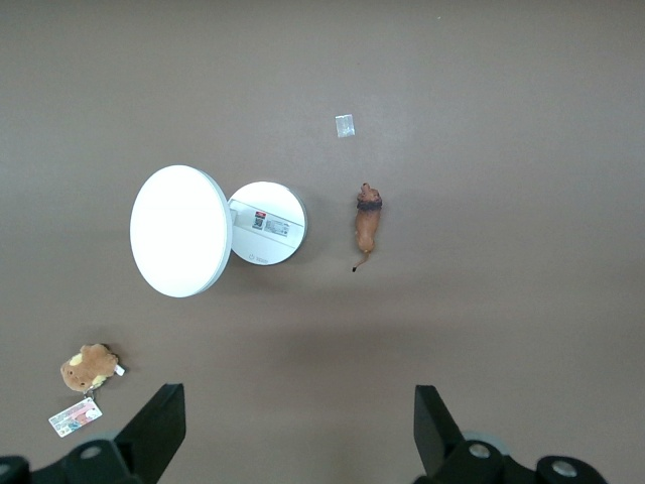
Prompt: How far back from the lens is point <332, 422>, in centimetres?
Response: It's 61.2cm away.

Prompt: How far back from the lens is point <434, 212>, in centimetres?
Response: It's 56.4cm away.

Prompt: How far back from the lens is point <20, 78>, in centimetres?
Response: It's 57.1cm away.

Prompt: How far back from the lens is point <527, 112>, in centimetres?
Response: It's 54.0cm away.

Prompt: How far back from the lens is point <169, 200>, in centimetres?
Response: It's 33.9cm away.

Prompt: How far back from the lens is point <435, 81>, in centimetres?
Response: It's 54.2cm away.

